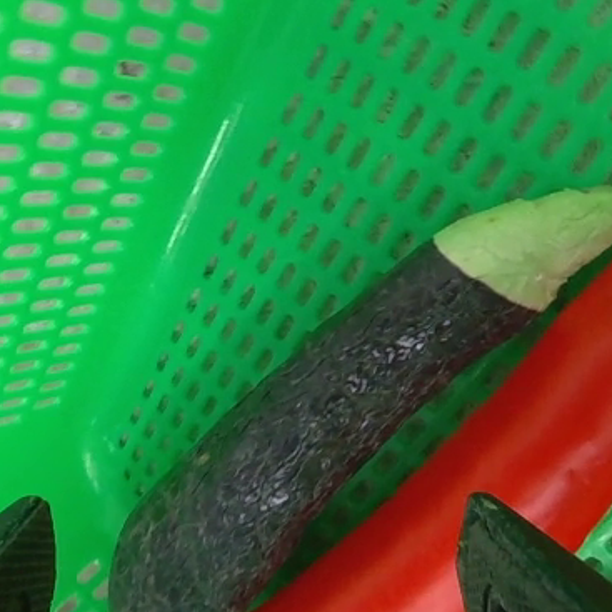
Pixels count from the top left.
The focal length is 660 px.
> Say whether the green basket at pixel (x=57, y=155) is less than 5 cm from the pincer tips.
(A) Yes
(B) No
(B)
